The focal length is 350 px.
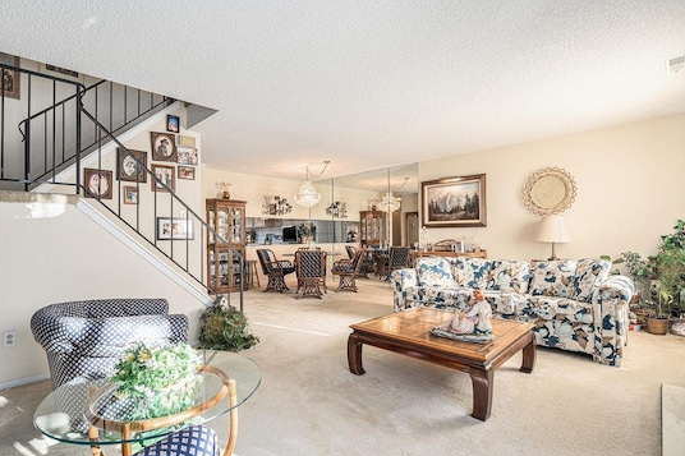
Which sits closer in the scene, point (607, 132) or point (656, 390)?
point (656, 390)

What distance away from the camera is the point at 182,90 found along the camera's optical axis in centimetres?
355

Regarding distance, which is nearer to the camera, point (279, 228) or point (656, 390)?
point (656, 390)

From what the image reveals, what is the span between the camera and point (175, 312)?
3.50m

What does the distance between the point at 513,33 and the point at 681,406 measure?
287 cm

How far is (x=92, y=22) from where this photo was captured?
2.38m

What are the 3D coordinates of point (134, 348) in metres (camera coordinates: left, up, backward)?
(0.96, -0.55, -1.51)

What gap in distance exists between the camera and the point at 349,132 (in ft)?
16.6

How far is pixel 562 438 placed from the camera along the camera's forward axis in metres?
2.09

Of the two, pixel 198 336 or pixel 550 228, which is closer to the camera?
pixel 198 336

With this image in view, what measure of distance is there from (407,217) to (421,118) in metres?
8.51

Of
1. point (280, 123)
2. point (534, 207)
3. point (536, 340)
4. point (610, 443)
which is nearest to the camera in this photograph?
point (610, 443)

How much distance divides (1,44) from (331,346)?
3864 mm

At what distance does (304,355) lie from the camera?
337 cm

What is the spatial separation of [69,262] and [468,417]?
3.38 m

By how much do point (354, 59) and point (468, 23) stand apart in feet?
2.95

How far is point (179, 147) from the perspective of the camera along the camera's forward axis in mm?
4548

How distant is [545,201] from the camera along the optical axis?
574 cm

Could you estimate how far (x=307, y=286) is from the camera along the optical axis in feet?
22.0

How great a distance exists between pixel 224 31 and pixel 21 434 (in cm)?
296

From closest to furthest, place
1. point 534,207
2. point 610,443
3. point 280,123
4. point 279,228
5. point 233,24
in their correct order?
point 610,443, point 233,24, point 280,123, point 534,207, point 279,228

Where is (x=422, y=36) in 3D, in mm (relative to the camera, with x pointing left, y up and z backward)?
(-589, 1442, -2720)

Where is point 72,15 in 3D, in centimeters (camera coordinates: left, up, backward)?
(186, 145, -230)
